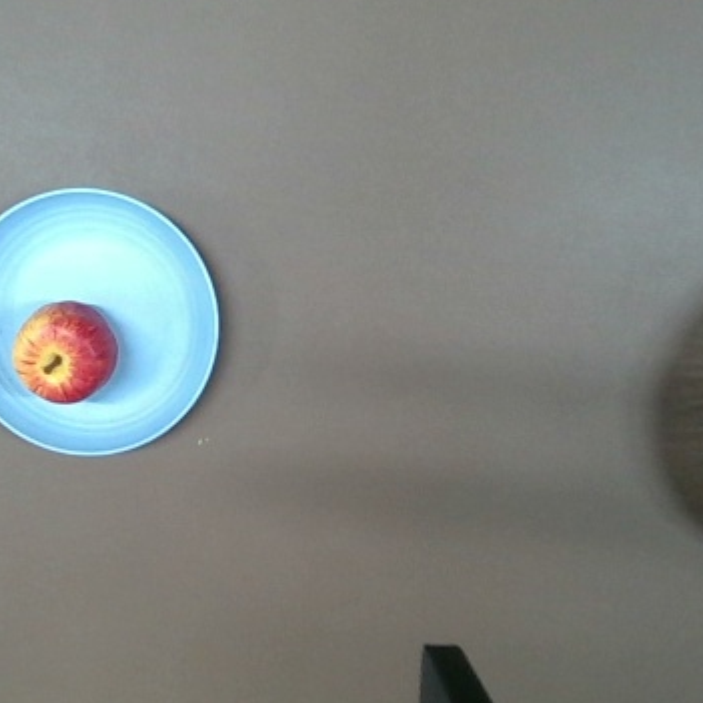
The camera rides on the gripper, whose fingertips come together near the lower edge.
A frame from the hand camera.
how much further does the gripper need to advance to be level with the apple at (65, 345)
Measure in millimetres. 381 millimetres
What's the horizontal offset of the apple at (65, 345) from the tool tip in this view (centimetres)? Left: 11.3 centimetres
